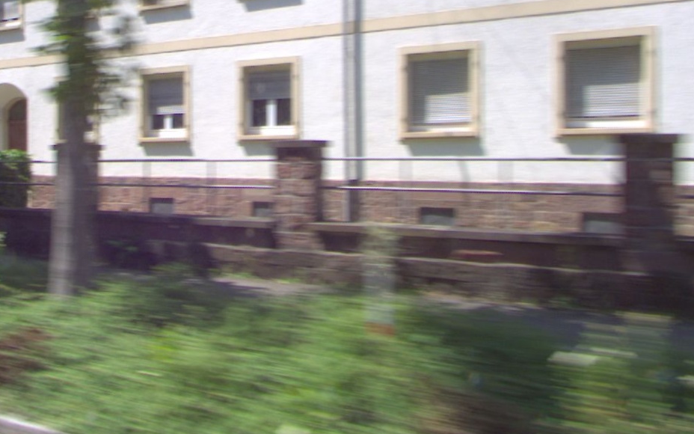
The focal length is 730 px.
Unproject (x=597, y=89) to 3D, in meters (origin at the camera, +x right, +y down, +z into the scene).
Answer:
(4.15, -2.11, 13.41)

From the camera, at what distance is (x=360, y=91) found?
1476 centimetres

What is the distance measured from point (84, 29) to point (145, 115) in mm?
12338

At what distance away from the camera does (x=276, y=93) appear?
15570 mm

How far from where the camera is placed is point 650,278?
7.42 metres

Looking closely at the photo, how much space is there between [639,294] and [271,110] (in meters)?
9.70

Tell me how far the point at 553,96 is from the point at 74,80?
10397mm

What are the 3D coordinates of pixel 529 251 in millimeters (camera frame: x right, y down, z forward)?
(1740, 312, 7792)

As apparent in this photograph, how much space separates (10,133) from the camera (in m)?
19.4

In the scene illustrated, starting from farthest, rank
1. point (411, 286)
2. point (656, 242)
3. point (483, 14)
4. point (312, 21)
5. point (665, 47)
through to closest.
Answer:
point (312, 21), point (483, 14), point (665, 47), point (411, 286), point (656, 242)

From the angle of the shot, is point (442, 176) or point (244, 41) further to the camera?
point (244, 41)

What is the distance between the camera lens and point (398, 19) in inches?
566

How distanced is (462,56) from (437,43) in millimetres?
509

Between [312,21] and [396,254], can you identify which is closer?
[396,254]

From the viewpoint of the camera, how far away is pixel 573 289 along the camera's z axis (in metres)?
7.67

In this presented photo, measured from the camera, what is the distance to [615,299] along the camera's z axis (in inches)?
296

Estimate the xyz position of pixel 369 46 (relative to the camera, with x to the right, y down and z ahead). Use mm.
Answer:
(423, -3238, 14608)

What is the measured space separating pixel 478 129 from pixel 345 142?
2.47 m

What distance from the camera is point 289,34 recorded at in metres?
15.2

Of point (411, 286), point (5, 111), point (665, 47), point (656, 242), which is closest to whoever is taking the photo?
point (656, 242)

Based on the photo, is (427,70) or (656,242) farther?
(427,70)

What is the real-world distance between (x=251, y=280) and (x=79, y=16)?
4.53 m

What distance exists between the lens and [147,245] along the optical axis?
9495 millimetres
